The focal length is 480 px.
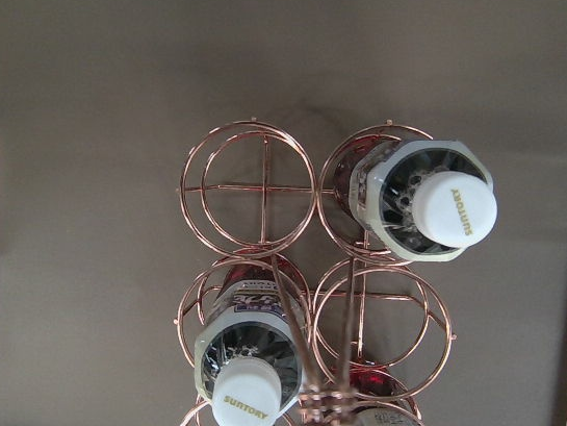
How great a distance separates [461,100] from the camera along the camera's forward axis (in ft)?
1.301

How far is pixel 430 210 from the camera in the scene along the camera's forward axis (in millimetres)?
197

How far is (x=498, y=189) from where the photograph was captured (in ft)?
1.306

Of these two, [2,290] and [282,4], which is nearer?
[282,4]

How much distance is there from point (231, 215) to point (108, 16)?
7.95 inches

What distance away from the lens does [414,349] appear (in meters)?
0.412

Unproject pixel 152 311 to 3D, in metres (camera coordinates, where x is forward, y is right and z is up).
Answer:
(0.436, -0.119, -0.090)

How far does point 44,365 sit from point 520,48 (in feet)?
1.643

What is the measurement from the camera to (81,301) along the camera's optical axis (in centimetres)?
44.2

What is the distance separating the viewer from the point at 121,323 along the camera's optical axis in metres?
0.440

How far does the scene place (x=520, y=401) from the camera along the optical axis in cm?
40.7

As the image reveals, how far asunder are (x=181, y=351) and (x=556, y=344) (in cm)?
32.1

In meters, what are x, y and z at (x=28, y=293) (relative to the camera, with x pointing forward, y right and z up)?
(0.447, -0.239, -0.075)

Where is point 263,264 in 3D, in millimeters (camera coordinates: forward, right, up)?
(364, -15, -39)

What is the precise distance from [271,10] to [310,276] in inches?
8.87

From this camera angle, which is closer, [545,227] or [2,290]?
[545,227]

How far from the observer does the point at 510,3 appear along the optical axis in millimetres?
388

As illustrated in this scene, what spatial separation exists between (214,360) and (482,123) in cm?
29.2

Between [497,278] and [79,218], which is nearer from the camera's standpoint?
[497,278]

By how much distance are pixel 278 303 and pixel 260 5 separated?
0.264 meters

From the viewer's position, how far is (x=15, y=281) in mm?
448
